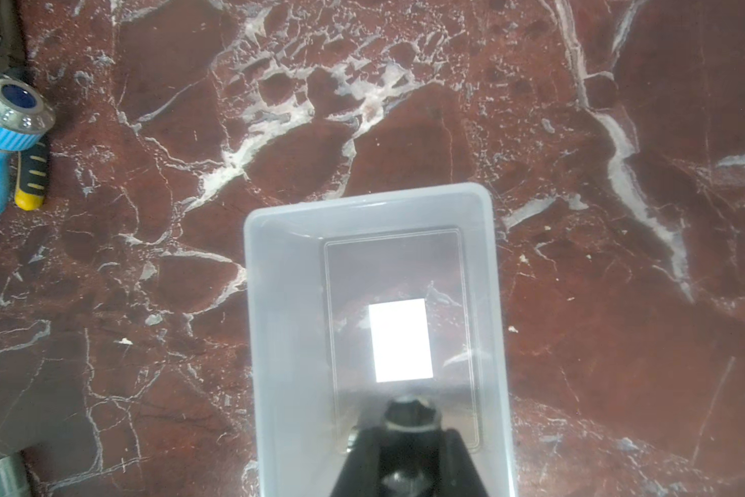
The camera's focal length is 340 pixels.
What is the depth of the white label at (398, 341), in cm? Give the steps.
Actual span ≈ 3.5 cm
Edge pixels: (372, 344), (428, 338)
Span in the image = sqrt((428 - 372)^2 + (344 - 338)^2) = 56 px
Distance = focal length * actual span / span in the image = 340 * 3.5 / 56 = 21.2 cm
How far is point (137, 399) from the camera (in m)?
0.239
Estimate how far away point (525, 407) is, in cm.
20.5
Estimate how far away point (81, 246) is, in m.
0.249
